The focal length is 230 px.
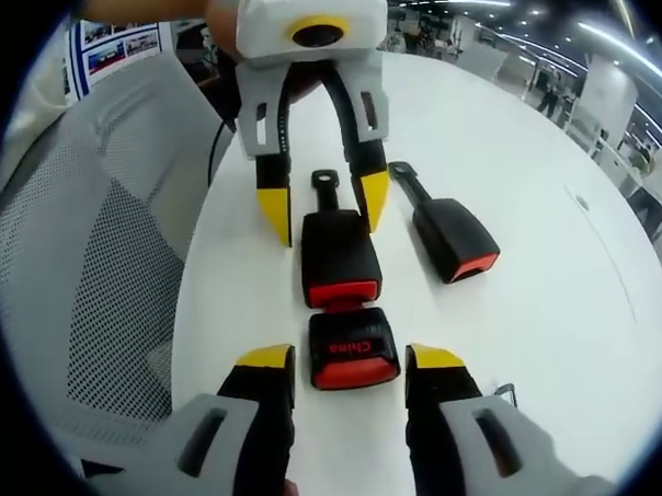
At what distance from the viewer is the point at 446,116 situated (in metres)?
0.375

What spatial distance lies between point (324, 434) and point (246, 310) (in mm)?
104

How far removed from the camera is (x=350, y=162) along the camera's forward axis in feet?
0.512

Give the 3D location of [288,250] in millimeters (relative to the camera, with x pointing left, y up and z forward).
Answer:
(36, -2, 195)

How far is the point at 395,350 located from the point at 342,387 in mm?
37

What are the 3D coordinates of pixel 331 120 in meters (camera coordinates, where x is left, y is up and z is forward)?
(0.001, 0.213, 0.349)

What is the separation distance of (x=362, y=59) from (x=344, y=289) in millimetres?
150

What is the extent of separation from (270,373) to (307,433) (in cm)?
7.3

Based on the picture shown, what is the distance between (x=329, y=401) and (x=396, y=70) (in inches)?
35.68

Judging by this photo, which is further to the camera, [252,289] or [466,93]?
[466,93]

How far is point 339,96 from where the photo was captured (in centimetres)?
13.2

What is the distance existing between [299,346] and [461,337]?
11.9 centimetres

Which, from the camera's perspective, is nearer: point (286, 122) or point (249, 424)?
point (249, 424)

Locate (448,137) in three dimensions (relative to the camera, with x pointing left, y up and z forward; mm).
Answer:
(-193, 185, 319)

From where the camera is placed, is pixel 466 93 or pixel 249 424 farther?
pixel 466 93

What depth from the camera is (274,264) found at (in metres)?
0.186

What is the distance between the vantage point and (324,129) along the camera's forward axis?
329mm

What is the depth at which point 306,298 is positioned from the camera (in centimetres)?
15.0

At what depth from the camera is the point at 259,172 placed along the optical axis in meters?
0.145

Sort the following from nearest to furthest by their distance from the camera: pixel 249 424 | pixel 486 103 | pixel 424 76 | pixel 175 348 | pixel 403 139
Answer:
pixel 249 424
pixel 175 348
pixel 403 139
pixel 486 103
pixel 424 76

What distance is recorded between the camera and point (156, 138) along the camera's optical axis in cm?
25.5

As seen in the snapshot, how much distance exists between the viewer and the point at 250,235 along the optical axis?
205 millimetres

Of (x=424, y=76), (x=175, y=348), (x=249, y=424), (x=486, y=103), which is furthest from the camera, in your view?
(x=424, y=76)
